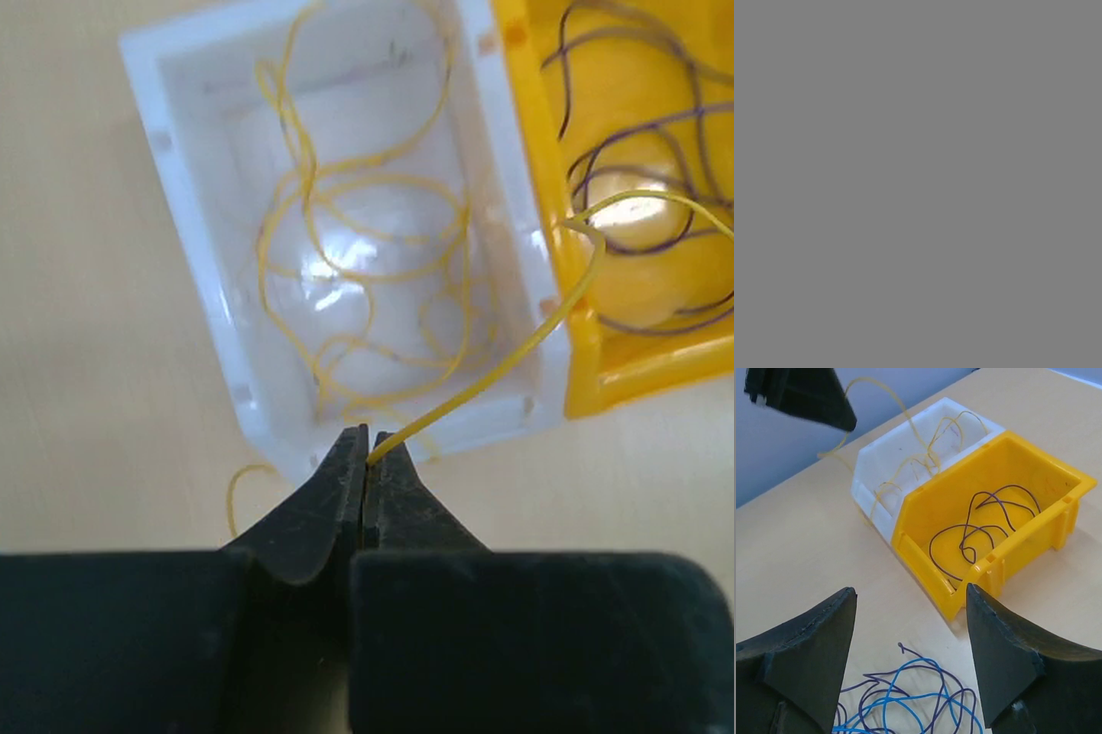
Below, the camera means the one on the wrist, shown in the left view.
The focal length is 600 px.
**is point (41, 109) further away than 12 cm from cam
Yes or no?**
yes

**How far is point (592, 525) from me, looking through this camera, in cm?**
The camera is 29 cm from point (592, 525).

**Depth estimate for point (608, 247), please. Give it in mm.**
Roughly 266 mm from the viewpoint.

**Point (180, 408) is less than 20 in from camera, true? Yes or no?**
yes

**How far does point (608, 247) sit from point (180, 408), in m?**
roughly 0.21 m

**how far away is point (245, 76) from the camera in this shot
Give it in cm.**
Looks like 23 cm.

